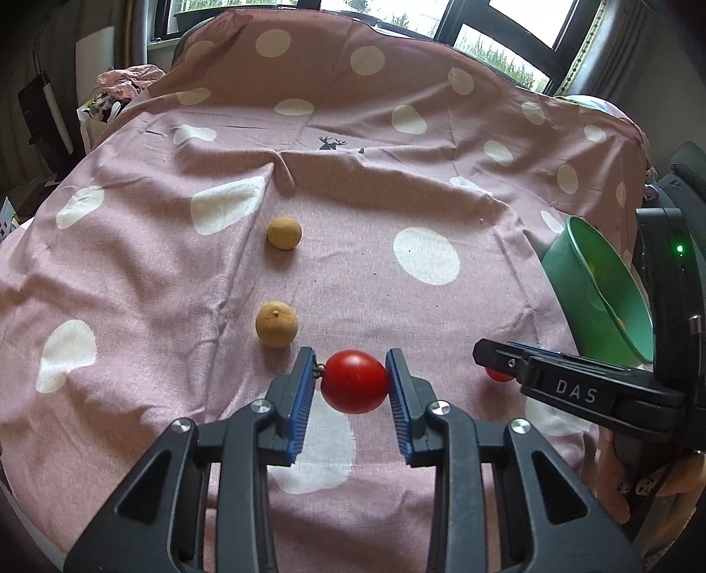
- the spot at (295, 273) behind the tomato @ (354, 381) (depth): 97 mm
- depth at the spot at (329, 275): 204 mm
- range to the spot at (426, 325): 198 mm
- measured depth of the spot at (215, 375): 119 mm
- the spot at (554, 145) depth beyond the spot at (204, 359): 323 mm
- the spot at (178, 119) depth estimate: 288 mm
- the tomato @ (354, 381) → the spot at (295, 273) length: 116 mm
